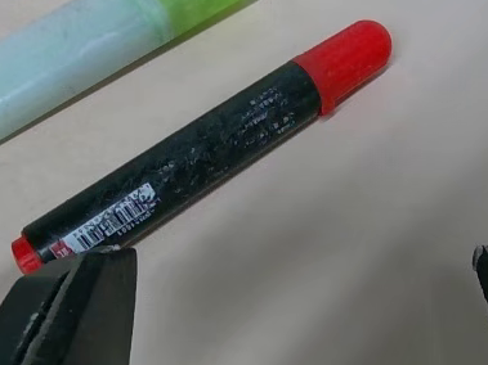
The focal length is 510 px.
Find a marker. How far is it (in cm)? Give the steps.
Position in the image: (207, 138)
Endpoints: (22, 271), (390, 40)
Size in the image = √((390 - 22)² + (271 - 40)²) = 434 px
Actual size ≈ 11.4 cm
Depth = focal length · actual size / size in the image = 510 · 11.4 / 434 = 13.4 cm
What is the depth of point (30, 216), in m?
0.138
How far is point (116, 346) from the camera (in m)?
0.084
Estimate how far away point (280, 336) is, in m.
0.122
